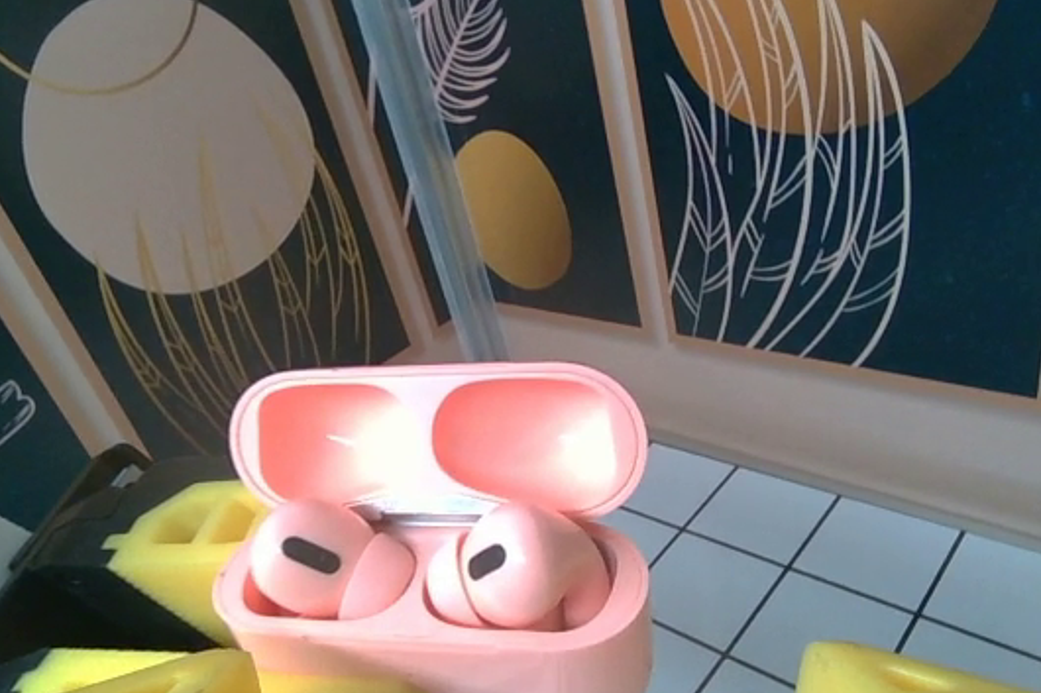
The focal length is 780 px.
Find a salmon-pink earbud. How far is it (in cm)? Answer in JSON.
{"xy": [321, 564], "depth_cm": 10.3}
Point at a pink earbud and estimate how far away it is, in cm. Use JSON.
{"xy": [525, 568], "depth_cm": 9.2}
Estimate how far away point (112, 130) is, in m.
0.643
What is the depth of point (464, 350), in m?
0.963
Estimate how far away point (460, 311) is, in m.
0.937
